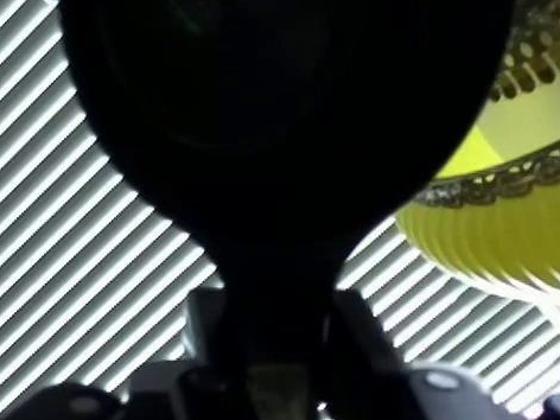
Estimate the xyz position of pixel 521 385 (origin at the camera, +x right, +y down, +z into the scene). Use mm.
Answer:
(213, 160, 837)

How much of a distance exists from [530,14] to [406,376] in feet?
0.855

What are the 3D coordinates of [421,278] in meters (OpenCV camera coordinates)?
(0.116, 0.059, 0.774)

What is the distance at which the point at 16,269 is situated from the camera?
69.5 cm

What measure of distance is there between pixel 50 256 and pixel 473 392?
0.605 metres

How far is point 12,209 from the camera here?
2.219 feet

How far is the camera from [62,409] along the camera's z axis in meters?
0.112

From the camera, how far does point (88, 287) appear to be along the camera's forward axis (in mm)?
715

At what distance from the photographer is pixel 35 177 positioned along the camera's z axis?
67.1 cm

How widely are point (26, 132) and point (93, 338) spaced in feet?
0.627

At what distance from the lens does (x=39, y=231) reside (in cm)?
68.8

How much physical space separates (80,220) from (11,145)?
0.273ft

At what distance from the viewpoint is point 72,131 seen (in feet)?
2.188

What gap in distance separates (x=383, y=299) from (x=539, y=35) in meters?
0.432

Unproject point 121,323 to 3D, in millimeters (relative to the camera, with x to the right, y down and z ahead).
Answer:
(-136, 97, 734)

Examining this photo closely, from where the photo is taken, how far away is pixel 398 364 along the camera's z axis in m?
0.139

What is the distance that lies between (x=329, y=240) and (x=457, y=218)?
0.233 metres

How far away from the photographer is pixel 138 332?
740 millimetres
